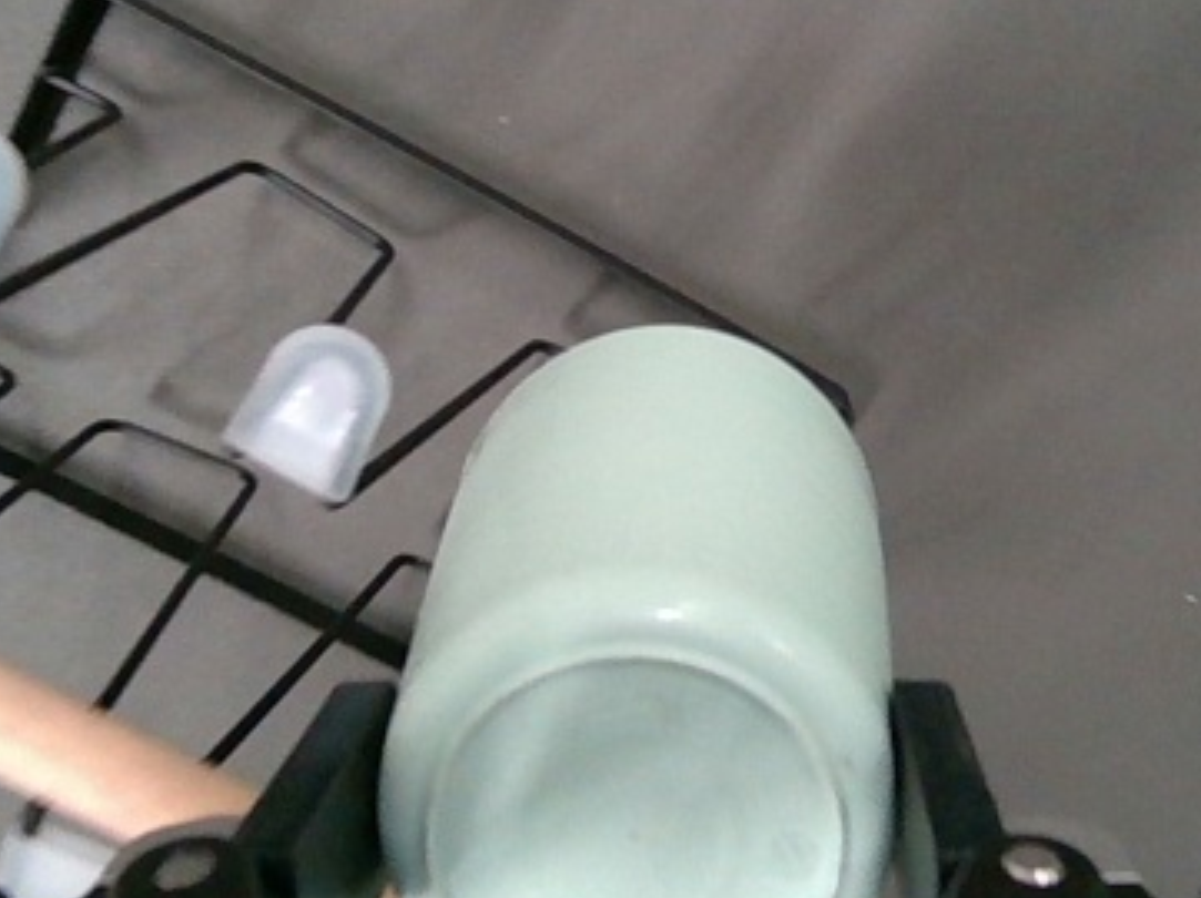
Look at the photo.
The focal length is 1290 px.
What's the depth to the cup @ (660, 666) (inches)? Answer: 5.0 inches.
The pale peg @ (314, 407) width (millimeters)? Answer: I'd say 21 millimeters.
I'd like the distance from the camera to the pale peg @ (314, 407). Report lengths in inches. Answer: I'd say 7.8 inches.
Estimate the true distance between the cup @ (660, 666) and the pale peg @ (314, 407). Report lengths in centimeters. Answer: I get 9.2 centimeters.
